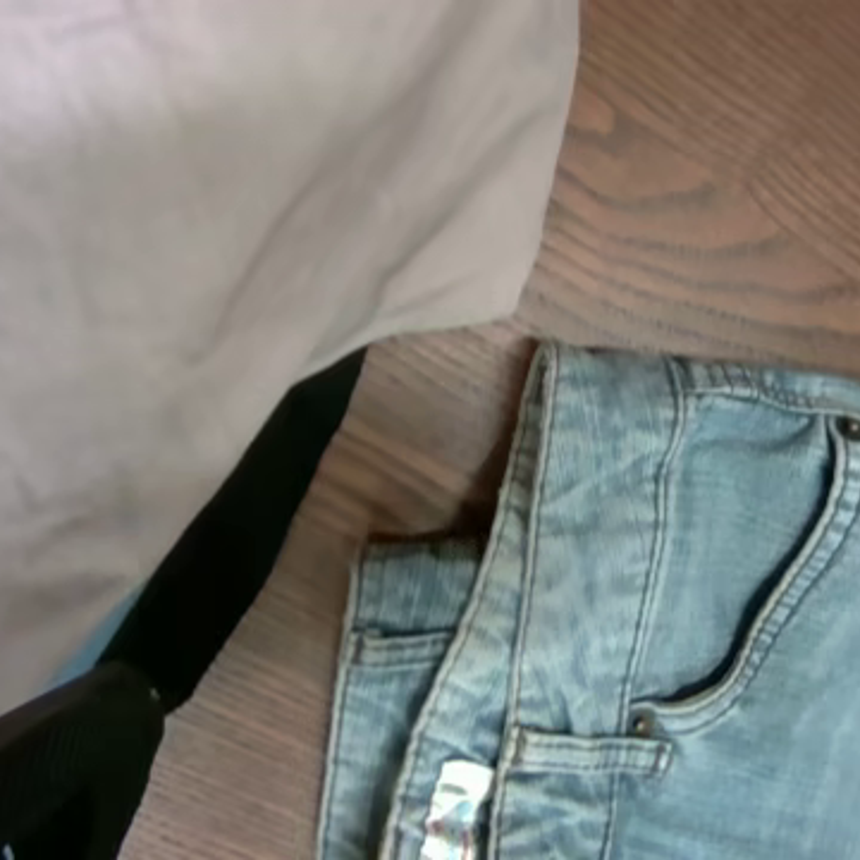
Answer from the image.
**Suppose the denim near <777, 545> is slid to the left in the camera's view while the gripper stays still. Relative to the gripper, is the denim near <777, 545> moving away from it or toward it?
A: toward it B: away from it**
A

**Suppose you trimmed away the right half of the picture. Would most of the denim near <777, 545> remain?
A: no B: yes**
A

